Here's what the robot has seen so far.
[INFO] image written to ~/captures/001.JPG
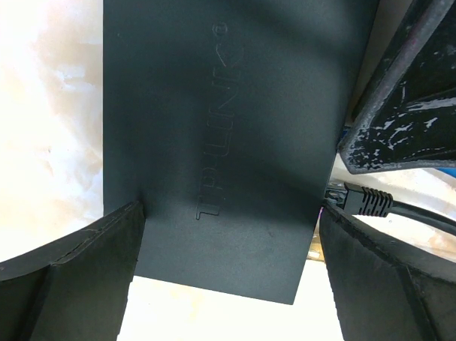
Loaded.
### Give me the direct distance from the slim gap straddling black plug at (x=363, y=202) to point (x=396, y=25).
7.7 centimeters.

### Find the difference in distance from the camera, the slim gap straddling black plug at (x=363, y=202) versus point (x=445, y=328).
8.7 centimeters.

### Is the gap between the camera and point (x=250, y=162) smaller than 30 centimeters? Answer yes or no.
Yes.

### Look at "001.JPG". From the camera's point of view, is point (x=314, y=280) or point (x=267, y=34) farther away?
Point (x=314, y=280).

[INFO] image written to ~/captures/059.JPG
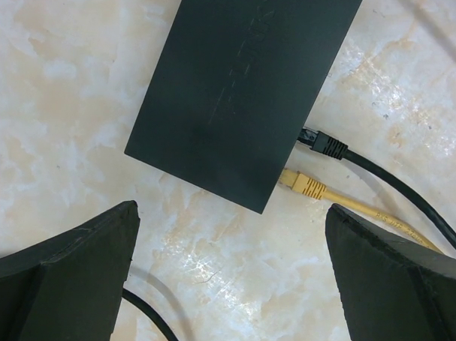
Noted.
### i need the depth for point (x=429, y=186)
22.4 centimeters.

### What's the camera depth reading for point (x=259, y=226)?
23.9 centimeters.

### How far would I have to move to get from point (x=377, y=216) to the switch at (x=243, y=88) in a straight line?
12.8 centimeters.

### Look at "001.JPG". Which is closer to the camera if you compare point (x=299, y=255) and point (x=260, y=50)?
Point (x=260, y=50).

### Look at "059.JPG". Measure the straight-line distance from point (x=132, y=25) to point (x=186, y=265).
17.9 centimeters.

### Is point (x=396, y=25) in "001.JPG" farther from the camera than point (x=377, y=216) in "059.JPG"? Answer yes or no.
No.

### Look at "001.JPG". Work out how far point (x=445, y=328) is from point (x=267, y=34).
10.1 centimeters.

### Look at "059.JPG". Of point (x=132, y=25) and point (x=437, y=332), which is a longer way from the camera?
Point (x=132, y=25).

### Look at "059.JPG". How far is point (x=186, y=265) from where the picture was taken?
24.9 centimeters.

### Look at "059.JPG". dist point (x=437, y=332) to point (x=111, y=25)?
24.3 centimeters.

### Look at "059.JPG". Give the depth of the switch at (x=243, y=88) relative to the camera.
20.0 centimeters.

